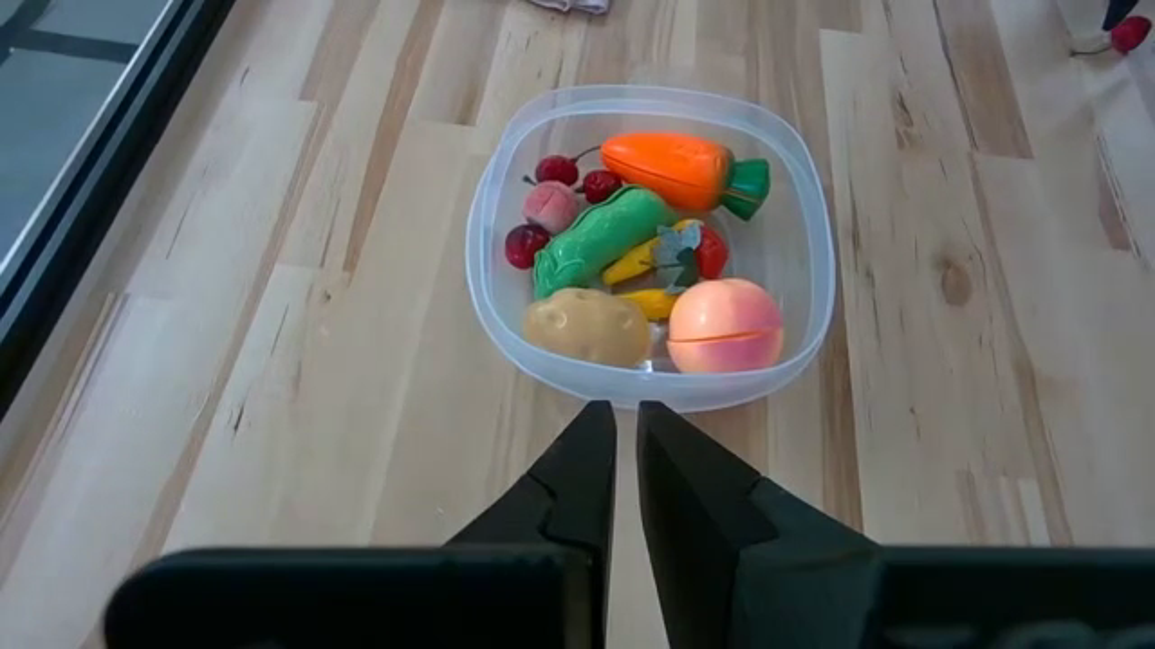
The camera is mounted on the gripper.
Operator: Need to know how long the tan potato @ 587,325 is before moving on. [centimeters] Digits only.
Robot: 6.1
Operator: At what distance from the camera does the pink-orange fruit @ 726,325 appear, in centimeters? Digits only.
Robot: 26.8
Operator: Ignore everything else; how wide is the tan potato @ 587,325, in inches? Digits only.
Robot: 1.3
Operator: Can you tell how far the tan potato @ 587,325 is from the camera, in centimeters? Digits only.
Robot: 27.1
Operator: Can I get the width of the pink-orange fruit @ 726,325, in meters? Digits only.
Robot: 0.053
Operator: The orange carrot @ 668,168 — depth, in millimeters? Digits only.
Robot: 305
